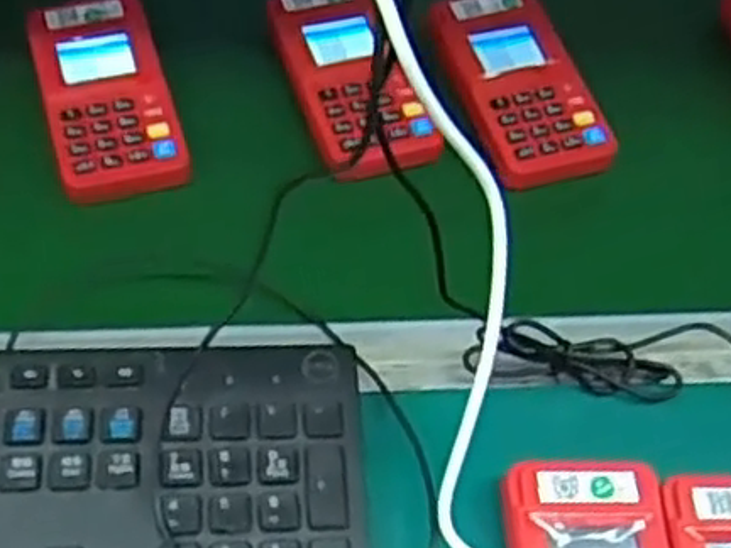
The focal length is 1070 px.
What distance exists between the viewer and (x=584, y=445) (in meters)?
0.467

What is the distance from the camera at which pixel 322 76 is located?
1.824 feet

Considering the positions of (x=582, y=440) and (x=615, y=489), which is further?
(x=582, y=440)

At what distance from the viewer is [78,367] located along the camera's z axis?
1.435ft

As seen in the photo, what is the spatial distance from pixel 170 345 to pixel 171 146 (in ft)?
0.378

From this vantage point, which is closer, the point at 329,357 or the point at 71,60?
the point at 329,357

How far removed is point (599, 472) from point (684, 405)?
2.75 inches

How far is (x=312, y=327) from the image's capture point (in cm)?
48.7

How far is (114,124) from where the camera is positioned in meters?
0.523

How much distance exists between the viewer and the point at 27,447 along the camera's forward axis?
0.417 meters

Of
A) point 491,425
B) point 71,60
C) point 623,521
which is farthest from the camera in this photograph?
point 71,60

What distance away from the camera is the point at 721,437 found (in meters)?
0.472

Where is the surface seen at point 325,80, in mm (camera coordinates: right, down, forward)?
(-21, -100, 554)

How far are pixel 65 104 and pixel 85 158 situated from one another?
0.121 feet

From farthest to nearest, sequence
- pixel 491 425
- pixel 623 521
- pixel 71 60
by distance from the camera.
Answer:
pixel 71 60 → pixel 491 425 → pixel 623 521

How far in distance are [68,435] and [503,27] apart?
1.053 feet

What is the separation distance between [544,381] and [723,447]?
8.3 cm

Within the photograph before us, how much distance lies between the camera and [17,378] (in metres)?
0.431

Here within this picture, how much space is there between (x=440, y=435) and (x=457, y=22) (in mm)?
241

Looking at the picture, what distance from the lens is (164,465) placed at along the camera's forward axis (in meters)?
0.418

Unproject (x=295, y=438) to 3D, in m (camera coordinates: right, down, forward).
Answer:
(-0.028, 0.066, 0.429)

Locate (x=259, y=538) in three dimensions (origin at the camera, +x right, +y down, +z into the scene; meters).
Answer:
(-0.041, 0.101, 0.407)

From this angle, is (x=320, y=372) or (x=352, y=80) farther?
(x=352, y=80)
